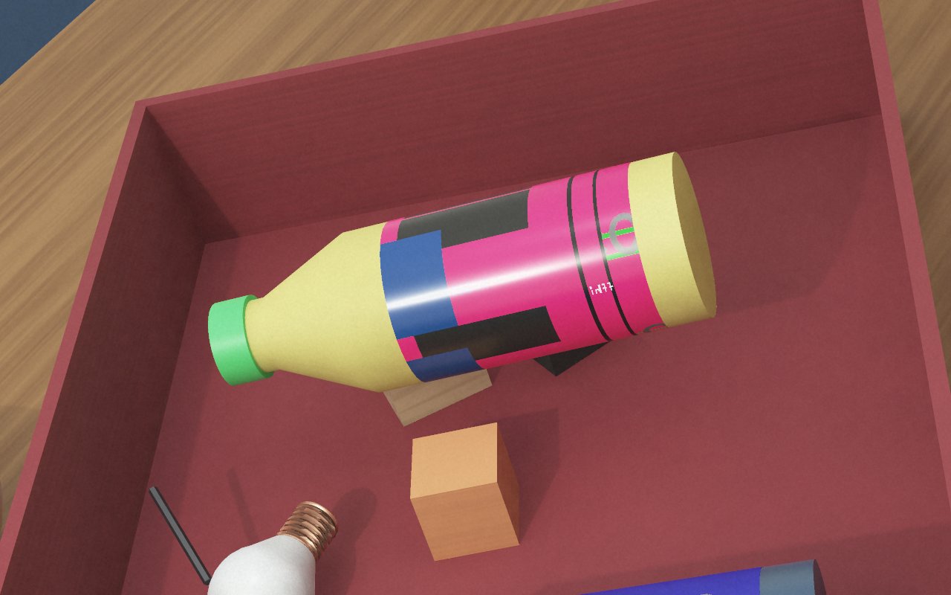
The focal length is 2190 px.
<question>Work out whether the cube @ x=465, y=491 or the spot at x=234, y=77 is the more distant one.</question>
<answer>I'd go with the spot at x=234, y=77.</answer>
<question>Say the depth of the bottle @ x=482, y=284.</question>
<answer>Somewhere near 720 millimetres.</answer>
<question>Any idea how far the bulb @ x=279, y=557 is from the bottle @ x=482, y=284?</question>
<answer>Somewhere around 111 millimetres.</answer>
<question>Looking at this photo, what's the depth of the bulb @ x=279, y=557?</question>
<answer>718 millimetres or so.</answer>
<question>Estimate the distance that separates the cube @ x=465, y=491 and the spot at x=180, y=361.</question>
<answer>About 191 millimetres.</answer>
<question>Of the spot at x=865, y=161 and the spot at x=72, y=585, which lies nearer to the camera?</question>
<answer>Going with the spot at x=72, y=585.</answer>
<question>If you measured straight from the spot at x=245, y=123 to the spot at x=13, y=325 with a ruler, what would you get?</question>
<answer>136 millimetres</answer>
<question>Is it more than 380 millimetres from the camera to the spot at x=371, y=180?</question>
<answer>Yes</answer>
